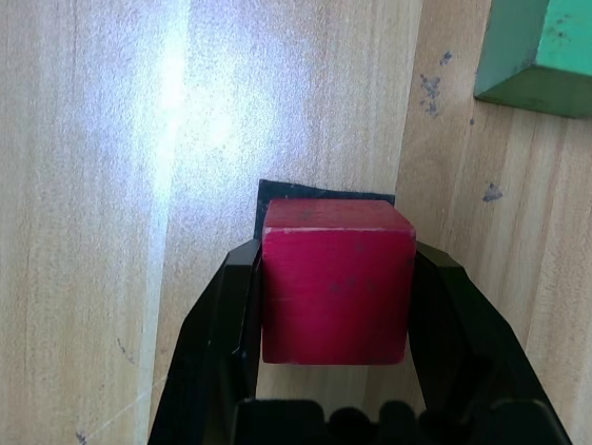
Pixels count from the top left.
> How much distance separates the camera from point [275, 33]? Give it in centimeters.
about 13.1 cm
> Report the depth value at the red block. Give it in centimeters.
about 10.3 cm
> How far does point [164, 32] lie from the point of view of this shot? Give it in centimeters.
about 13.2 cm
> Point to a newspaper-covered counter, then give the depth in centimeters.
I can't find the newspaper-covered counter in this picture.
